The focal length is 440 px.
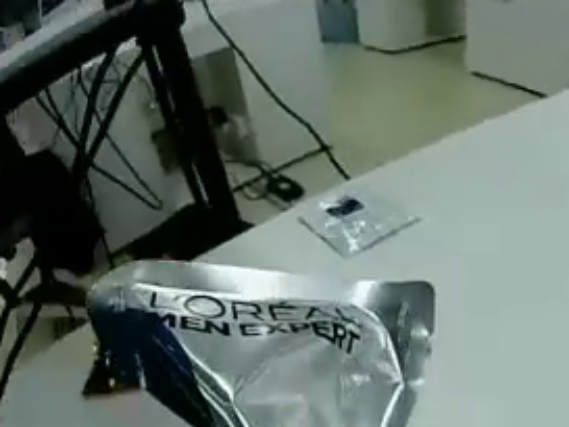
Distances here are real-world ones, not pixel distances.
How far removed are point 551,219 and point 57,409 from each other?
337mm

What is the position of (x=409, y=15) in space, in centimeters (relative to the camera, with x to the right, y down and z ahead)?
(93.3, -163.2, 320.7)

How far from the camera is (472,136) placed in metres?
0.375

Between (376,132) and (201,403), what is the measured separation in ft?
6.996

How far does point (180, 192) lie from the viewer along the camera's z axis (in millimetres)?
1780

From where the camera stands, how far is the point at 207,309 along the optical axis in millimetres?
107

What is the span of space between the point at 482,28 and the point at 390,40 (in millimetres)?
991

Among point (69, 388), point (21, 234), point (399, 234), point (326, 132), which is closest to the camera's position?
point (69, 388)

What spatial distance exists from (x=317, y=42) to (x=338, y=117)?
643 mm

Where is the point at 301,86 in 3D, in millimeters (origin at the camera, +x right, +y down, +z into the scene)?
(60, -547, 1840)

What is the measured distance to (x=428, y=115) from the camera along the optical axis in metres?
2.190

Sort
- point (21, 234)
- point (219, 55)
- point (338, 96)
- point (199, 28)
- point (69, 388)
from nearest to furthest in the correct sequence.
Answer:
point (69, 388), point (21, 234), point (199, 28), point (219, 55), point (338, 96)

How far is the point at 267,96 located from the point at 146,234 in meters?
0.737

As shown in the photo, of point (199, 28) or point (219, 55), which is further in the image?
point (219, 55)

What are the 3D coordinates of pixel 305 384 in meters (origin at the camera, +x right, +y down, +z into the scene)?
(0.004, 0.039, 0.096)

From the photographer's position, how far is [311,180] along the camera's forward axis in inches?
72.61

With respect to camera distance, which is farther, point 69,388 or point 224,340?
point 69,388

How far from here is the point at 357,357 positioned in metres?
0.104

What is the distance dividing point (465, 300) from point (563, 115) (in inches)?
11.83

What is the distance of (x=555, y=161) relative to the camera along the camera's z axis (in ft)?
1.041

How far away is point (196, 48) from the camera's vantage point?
157.7 centimetres

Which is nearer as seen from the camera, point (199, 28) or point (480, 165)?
point (480, 165)

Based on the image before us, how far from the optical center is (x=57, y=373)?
9.53 inches
